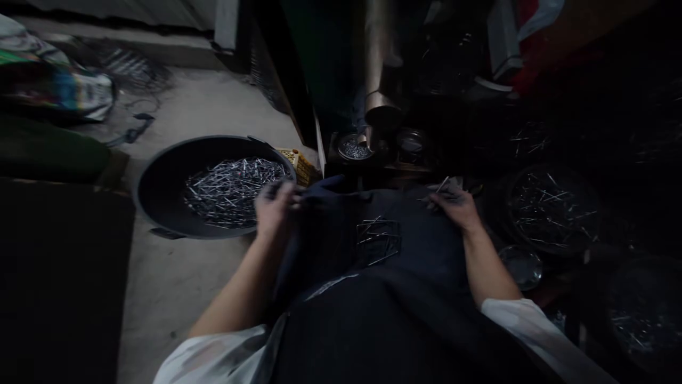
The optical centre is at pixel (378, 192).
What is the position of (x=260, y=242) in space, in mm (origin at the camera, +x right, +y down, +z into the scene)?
(-186, 106, 264)

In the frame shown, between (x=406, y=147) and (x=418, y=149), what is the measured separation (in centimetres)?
6.1

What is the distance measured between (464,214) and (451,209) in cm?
2.5

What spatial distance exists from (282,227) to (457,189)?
340mm

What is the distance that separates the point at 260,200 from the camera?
287mm

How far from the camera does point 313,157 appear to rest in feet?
3.12

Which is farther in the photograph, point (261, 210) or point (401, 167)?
point (401, 167)

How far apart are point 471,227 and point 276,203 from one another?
0.36 metres

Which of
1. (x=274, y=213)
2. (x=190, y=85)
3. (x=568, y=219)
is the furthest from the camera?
(x=190, y=85)

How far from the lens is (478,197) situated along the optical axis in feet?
2.19

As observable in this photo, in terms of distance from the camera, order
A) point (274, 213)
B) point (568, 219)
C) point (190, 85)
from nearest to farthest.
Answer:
point (274, 213) → point (568, 219) → point (190, 85)

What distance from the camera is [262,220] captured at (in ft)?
0.89

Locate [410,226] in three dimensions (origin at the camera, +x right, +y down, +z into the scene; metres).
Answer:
(0.082, 0.116, 0.416)

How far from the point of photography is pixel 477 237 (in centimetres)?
32.9

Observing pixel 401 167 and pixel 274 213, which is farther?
pixel 401 167

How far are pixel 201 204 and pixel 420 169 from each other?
91.6 cm

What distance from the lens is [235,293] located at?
0.25 meters

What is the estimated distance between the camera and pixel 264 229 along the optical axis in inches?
10.44

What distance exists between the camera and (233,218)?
0.64 metres

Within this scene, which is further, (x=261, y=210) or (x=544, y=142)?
(x=544, y=142)

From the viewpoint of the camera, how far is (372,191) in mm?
444

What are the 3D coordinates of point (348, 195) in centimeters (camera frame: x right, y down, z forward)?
(-7.2, 1.1, 39.8)

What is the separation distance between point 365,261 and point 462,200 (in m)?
0.30
